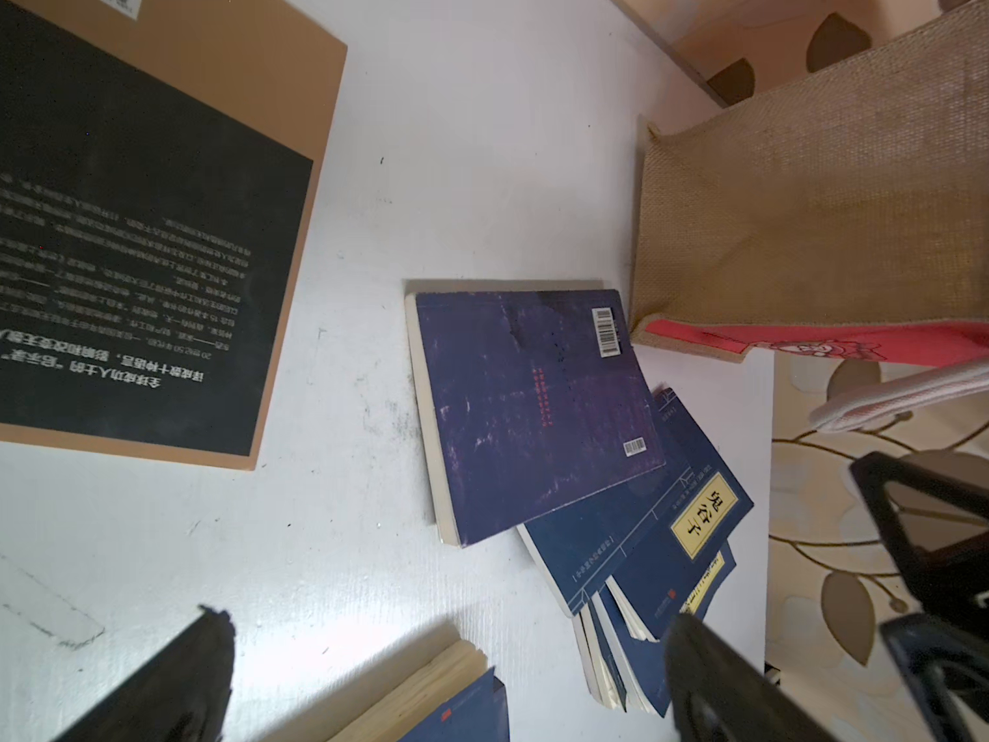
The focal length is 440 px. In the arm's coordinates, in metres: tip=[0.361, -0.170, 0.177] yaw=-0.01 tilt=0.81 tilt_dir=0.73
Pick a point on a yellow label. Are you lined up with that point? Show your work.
Yellow label: pixel (714, 500)
Spot straight below the gripper: (257, 507)
Offset right in the image ≈ 0.384 m
Offset up in the image ≈ -0.033 m
Image right, in the arm's axes = (cos(yaw), sin(yaw)) = (cos(-0.01), sin(-0.01)) = (1.000, -0.010)
Image up, in the arm's axes = (-sin(yaw), cos(yaw)) = (0.010, 1.000)
Move = offset right × image right + offset up × image up = 0.384 × (1.000, -0.010) + (-0.033) × (0.010, 1.000) = (0.384, -0.037) m
Goal = tip + move = (0.361, -0.170) + (0.384, -0.037) = (0.745, -0.207) m
Length of the move = √(0.384² + (-0.037)²) = 0.386 m
Lined up (within 0.02 m)? 0.386 ≥ 0.02, so no
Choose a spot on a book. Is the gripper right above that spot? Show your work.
Book: pixel (536, 405)
Spot straight below the gripper: (257, 507)
Offset right in the image ≈ 0.171 m
Offset up in the image ≈ 0.049 m
Image right, in the arm's axes = (cos(yaw), sin(yaw)) = (cos(-0.01), sin(-0.01)) = (1.000, -0.010)
Image up, in the arm's axes = (-sin(yaw), cos(yaw)) = (0.010, 1.000)
Move = offset right × image right + offset up × image up = 0.171 × (1.000, -0.010) + 0.049 × (0.010, 1.000) = (0.171, 0.047) m
Goal = tip + move = (0.361, -0.170) + (0.171, 0.047) = (0.532, -0.123) m
Length of the move = √(0.171² + 0.047²) = 0.177 m
Lined up (within 0.02 m)? 0.177 ≥ 0.02, so no
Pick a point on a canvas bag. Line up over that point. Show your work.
Canvas bag: pixel (857, 215)
Spot straight below the gripper: (257, 507)
Offset right in the image ≈ 0.334 m
Offset up in the image ≈ 0.168 m
Image right, in the arm's axes = (cos(yaw), sin(yaw)) = (cos(-0.01), sin(-0.01)) = (1.000, -0.010)
Image up, in the arm's axes = (-sin(yaw), cos(yaw)) = (0.010, 1.000)
Move = offset right × image right + offset up × image up = 0.334 × (1.000, -0.010) + 0.168 × (0.010, 1.000) = (0.336, 0.165) m
Goal = tip + move = (0.361, -0.170) + (0.336, 0.165) = (0.697, -0.005) m
Length of the move = √(0.336² + 0.165²) = 0.374 m
Lined up already (within 0.02 m)? 0.374 ≥ 0.02, so no
